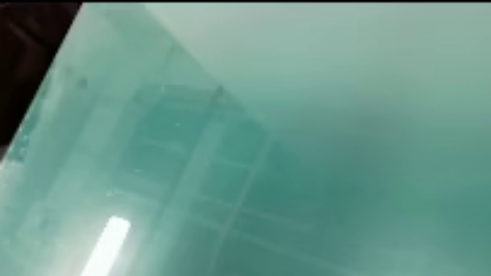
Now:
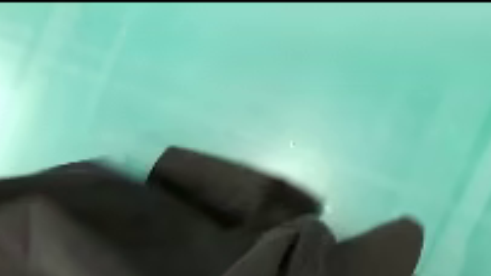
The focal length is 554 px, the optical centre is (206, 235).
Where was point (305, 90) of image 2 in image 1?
[423, 231]
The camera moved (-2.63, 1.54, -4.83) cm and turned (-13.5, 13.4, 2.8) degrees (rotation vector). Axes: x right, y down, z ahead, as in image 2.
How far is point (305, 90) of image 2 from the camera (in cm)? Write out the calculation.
In image 1: (423, 231)
Lens distortion: small
With the camera's turn undone = (423, 231) rotated by (13.5, -13.4, -2.8) degrees = (284, 94)
Parallax in x = 284 - 305 = -21 px
Pixels from centre = 284 - 206 = 78 px
Depth = (focal length * move right - pixels from centre * move ahead) / parallax = (554 * (-2.63) - 78 * (-4.83)) / (-21) = (-1457.02 - (-376.74)) / (-21) = -1080.28 / (-21) = 51.4 cm
